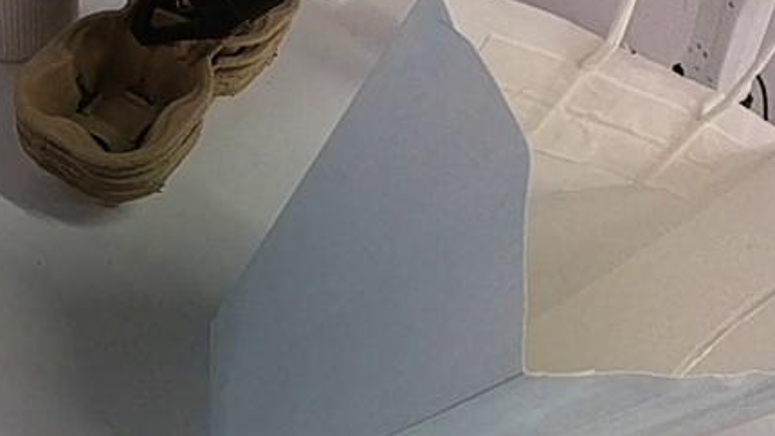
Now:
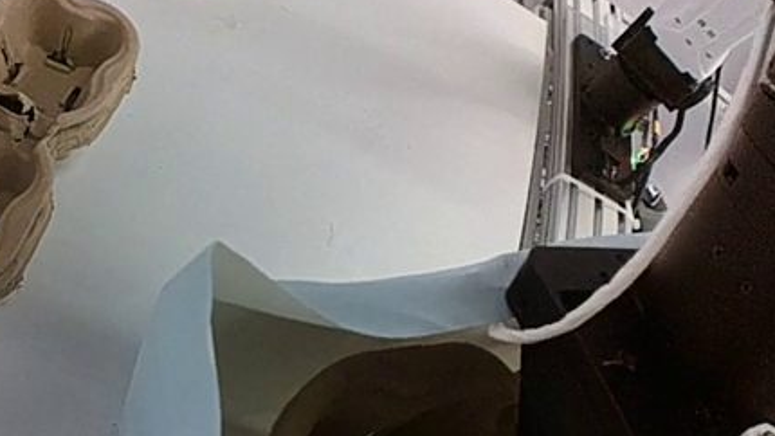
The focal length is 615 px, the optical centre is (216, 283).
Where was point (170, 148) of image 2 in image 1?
[300, 115]
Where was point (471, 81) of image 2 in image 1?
hidden
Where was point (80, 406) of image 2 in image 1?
[207, 306]
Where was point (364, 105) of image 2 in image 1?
hidden
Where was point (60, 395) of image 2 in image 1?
[190, 294]
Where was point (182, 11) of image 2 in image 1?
[312, 14]
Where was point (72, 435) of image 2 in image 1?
[197, 330]
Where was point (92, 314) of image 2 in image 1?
[226, 232]
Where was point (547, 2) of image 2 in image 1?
hidden
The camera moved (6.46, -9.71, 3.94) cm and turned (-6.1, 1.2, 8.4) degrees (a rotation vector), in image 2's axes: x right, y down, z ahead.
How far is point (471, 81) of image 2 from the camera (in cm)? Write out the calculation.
Same point in image 1: hidden, so can't triangulate
Depth by eye ≈ 50.1 cm
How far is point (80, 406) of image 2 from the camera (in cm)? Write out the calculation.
Same point in image 1: (207, 306)
Lens distortion: small
With the camera's turn undone = (207, 306) rotated by (6.1, -1.2, -8.4) degrees = (193, 243)
Parallax in y = 243 - 406 = -163 px
Pixels from centre = 243 - 283 = -40 px
Depth = (focal length · move down - pixels from centre · move ahead) / parallax = (615 · (-9.71) - (-40) · 3.94) / (-163) = (-5971.65 - (-157.6)) / (-163) = -5814.05 / (-163) = 35.7 cm
